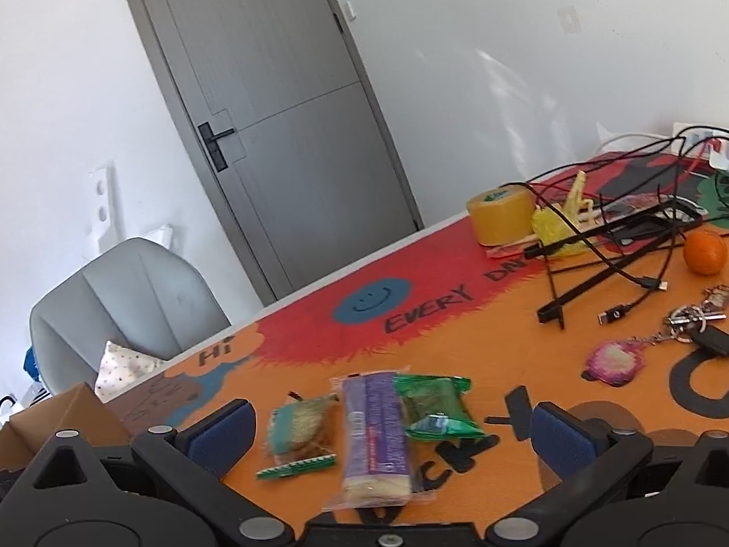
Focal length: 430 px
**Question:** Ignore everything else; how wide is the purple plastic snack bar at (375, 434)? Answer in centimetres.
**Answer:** Close to 4.0 centimetres.

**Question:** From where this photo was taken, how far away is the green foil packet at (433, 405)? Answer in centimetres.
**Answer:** It's about 27.0 centimetres away.

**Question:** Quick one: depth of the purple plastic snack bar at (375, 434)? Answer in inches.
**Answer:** 10.5 inches, roughly.

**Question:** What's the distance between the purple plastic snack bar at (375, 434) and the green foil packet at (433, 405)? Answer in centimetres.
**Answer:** Around 4.1 centimetres, point to point.

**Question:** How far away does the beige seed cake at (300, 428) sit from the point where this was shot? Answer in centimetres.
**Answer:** About 31.4 centimetres.

